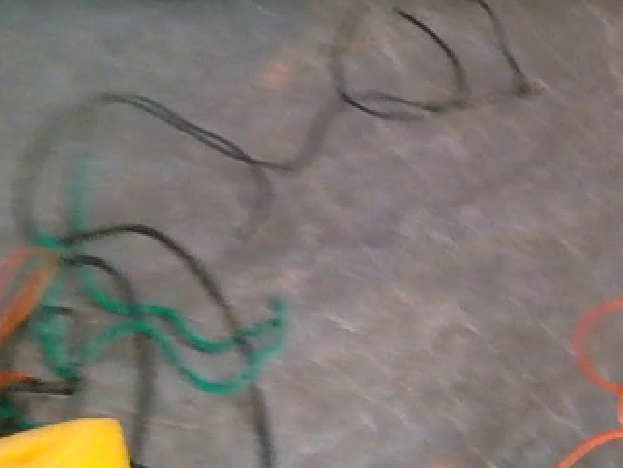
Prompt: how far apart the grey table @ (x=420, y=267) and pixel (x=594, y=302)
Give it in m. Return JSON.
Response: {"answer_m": 0.083}

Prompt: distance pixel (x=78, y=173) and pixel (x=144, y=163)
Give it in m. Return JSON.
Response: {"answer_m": 0.023}

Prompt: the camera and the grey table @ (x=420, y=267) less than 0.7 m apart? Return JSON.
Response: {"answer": true}

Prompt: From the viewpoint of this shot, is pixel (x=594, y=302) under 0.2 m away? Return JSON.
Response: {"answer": false}

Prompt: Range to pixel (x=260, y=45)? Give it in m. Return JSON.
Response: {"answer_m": 0.324}

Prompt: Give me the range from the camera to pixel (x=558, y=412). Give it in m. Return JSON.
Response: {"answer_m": 0.294}

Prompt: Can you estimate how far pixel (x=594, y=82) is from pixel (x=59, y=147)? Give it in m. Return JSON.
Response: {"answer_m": 0.266}

